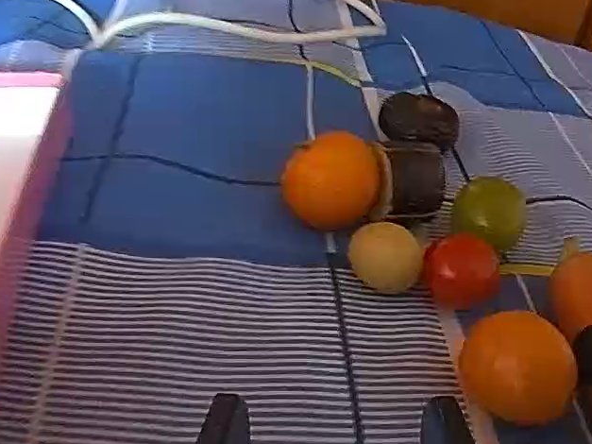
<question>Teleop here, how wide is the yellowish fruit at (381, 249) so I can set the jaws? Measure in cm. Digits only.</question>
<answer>2.6</answer>
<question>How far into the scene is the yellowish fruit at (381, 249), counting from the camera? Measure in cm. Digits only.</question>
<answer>20.5</answer>
